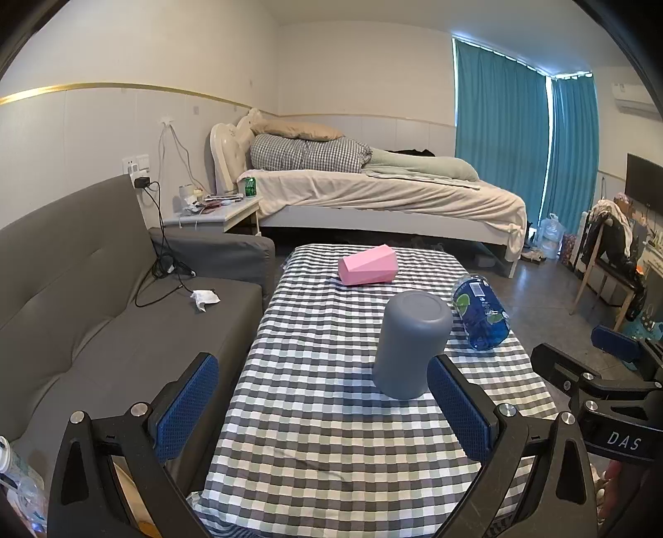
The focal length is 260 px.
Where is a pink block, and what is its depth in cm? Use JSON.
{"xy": [371, 266], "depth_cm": 43.0}
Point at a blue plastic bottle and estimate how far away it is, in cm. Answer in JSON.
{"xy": [482, 313], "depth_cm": 28.0}
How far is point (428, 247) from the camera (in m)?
1.717
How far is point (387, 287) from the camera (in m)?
0.447
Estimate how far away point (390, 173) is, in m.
1.669
